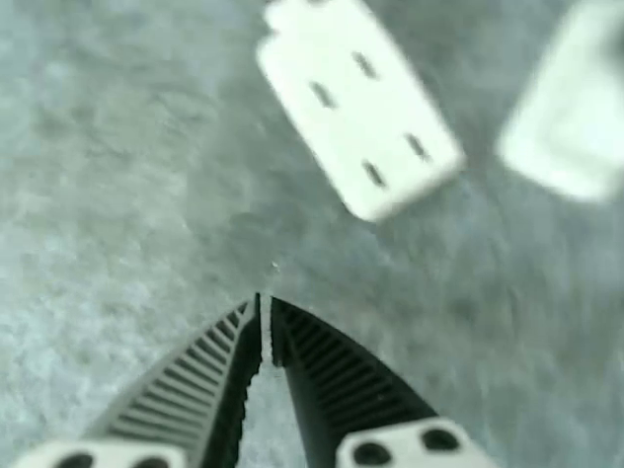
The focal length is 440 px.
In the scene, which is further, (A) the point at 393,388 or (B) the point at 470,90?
(B) the point at 470,90

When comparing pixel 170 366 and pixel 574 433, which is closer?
pixel 170 366

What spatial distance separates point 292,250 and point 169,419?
60mm

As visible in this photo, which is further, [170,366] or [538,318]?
[538,318]

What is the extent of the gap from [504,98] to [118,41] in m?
0.107

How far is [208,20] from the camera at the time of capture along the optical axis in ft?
0.402

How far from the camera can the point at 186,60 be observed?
0.124m

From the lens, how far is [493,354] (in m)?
0.129

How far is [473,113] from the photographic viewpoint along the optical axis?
0.396 ft

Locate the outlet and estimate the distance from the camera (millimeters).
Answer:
(357,107), 104 millimeters

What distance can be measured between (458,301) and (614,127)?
61 millimetres

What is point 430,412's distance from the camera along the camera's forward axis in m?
0.083

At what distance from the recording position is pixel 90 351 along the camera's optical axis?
0.455 ft

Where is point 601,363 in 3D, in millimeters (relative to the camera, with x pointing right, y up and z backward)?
(82, -37, -127)

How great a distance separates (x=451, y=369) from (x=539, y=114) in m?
0.075

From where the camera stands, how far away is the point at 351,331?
13.1cm

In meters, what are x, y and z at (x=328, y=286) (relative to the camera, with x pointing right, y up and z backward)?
(0.005, -0.015, -0.130)

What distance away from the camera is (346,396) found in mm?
89
